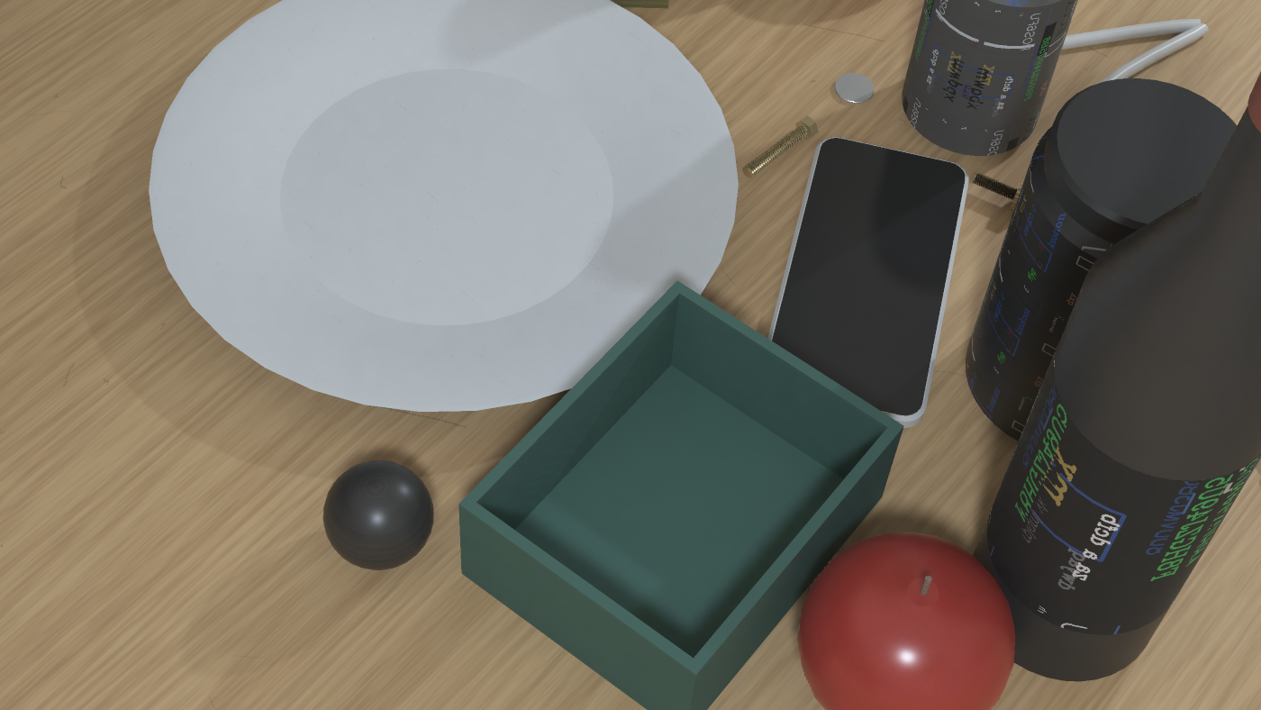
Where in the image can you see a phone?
(872, 271)

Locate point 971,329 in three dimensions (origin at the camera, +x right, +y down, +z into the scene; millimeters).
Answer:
(149, -11, 842)

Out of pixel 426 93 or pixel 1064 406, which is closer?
pixel 1064 406

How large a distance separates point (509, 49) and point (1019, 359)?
296mm

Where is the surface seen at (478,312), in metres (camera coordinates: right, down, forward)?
(-0.065, -0.018, 0.828)

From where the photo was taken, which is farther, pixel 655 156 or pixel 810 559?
pixel 655 156

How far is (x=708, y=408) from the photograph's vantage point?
0.807 meters

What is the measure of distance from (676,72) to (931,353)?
184 mm

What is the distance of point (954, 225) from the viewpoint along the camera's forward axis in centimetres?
86.4

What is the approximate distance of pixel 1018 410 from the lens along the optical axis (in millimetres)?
788

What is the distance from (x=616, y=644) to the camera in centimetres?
70.8

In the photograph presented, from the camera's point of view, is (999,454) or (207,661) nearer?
(207,661)

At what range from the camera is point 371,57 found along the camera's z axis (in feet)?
2.969

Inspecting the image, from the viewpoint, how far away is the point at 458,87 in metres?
0.902

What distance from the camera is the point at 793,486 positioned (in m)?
0.787

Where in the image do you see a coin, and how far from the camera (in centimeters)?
(854, 88), 91.7 centimeters

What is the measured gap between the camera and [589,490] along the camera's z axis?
2.562ft

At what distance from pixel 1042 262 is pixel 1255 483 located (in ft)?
0.524

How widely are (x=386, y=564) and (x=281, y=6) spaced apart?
30.3 cm
